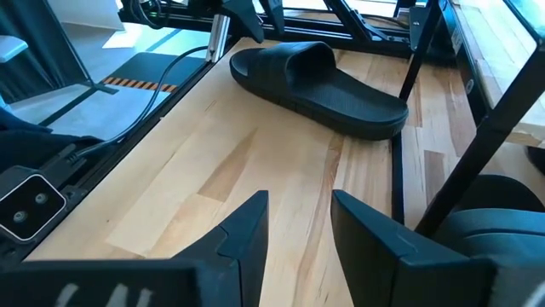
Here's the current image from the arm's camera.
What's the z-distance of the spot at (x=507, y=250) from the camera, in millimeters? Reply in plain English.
From the viewpoint of this photo, the spot at (x=507, y=250) is 164 millimeters away.

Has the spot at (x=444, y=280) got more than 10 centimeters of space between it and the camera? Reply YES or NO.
NO

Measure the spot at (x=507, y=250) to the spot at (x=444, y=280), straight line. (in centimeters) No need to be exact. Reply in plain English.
The 3D distance between the spot at (x=507, y=250) and the spot at (x=444, y=280) comes to 17 centimeters.

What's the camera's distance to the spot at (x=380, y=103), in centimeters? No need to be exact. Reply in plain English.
The spot at (x=380, y=103) is at a depth of 32 centimeters.

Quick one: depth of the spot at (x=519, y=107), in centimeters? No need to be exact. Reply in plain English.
From where the picture was taken, the spot at (x=519, y=107) is about 9 centimeters away.

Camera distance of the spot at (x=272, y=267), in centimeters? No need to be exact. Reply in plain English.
The camera sees the spot at (x=272, y=267) at a depth of 21 centimeters.

